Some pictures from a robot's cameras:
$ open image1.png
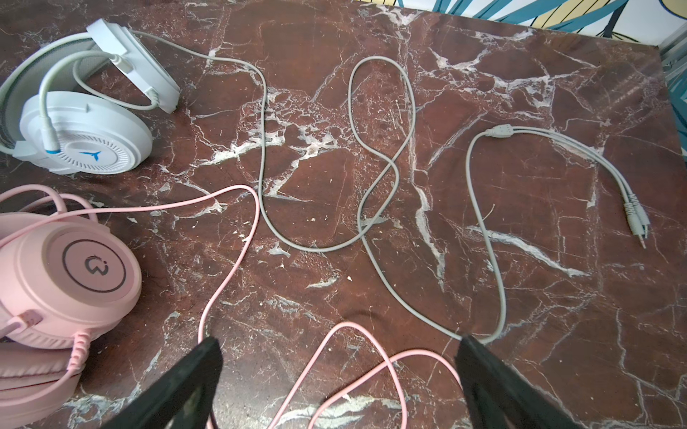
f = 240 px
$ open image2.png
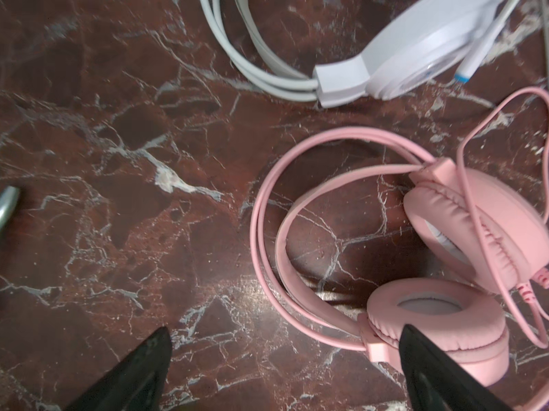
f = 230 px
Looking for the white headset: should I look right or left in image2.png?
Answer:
right
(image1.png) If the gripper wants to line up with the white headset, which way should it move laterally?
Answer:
left
